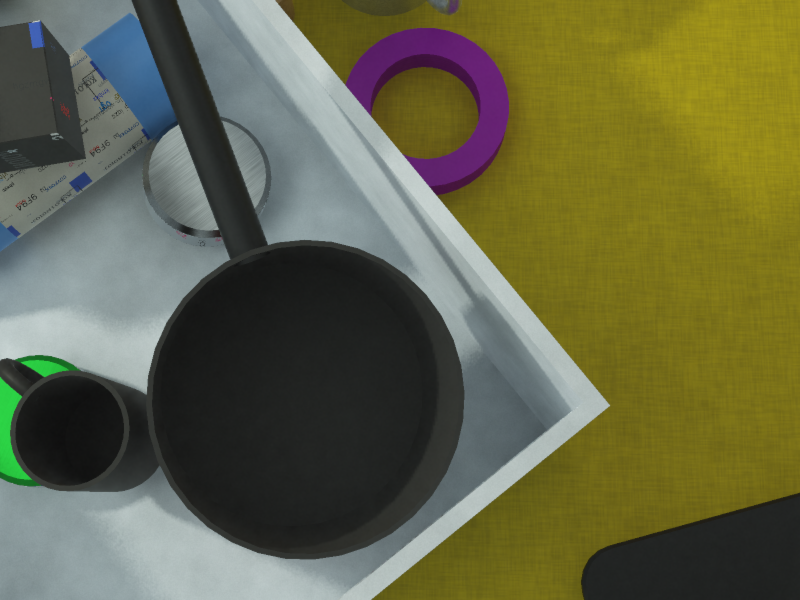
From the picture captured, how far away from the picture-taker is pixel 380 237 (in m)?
0.846

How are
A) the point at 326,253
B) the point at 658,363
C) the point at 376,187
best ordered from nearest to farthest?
the point at 326,253 → the point at 376,187 → the point at 658,363

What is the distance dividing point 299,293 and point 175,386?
0.304 ft

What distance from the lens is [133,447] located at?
70.1 centimetres

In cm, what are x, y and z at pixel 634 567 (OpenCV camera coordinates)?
(15.2, 17.4, 79.6)

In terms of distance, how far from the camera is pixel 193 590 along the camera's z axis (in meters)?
0.800

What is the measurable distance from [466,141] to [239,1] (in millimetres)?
202

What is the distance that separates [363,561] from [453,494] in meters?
0.074

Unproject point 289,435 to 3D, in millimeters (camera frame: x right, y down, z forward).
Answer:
(-67, 82, 740)

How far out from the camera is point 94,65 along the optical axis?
31.14 inches

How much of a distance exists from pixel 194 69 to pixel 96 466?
280 millimetres

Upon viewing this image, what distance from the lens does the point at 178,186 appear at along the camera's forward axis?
0.806m

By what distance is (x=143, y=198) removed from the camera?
0.852 m

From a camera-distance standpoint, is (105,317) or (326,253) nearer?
(326,253)

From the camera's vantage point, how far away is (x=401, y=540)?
0.806m

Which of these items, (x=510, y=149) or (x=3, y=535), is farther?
(x=510, y=149)

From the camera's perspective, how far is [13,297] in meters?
0.838

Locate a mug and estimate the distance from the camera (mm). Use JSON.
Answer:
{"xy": [79, 430], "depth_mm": 781}
